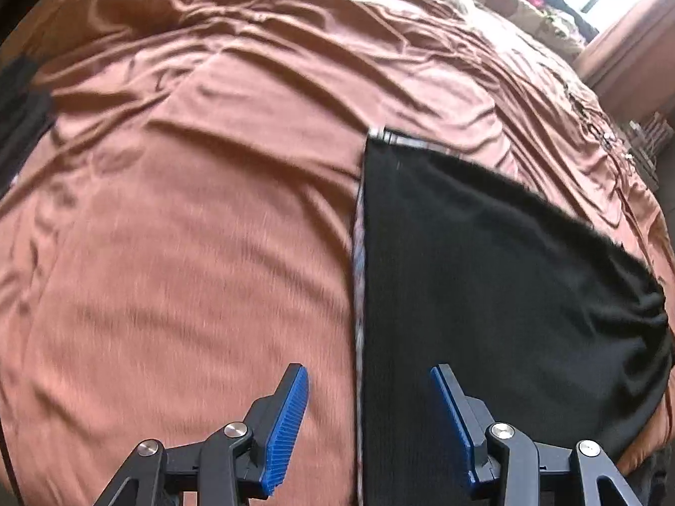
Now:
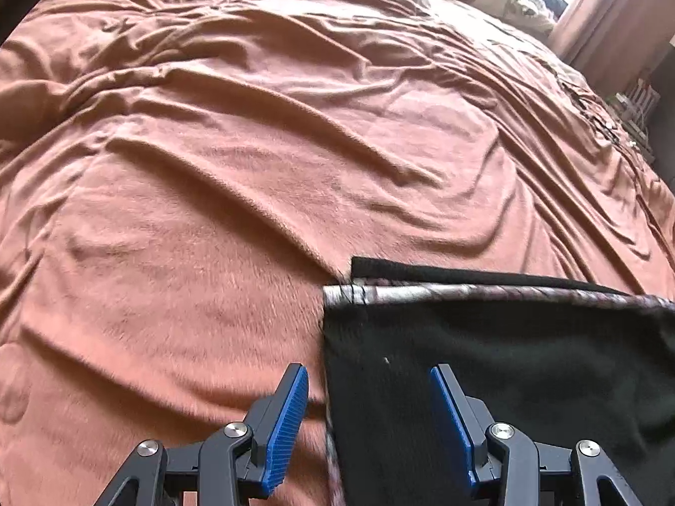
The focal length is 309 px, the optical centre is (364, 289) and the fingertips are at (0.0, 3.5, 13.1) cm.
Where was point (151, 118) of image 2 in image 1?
[256, 42]
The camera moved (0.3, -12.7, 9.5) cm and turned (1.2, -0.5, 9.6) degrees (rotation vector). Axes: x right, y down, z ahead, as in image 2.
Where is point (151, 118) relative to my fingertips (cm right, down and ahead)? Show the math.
In image 1: (256, 42)
Lens distortion: too large to triangulate
Estimated depth ~ 18.7 cm
Right of the camera ~ -18.3 cm
Down from the camera ~ -14.8 cm
Offset = (right, down, depth) - fingertips = (-18.3, -14.8, 18.7) - (0.0, 3.5, 13.1) = (-18.3, -18.3, 5.6) cm
Between the fingers? no
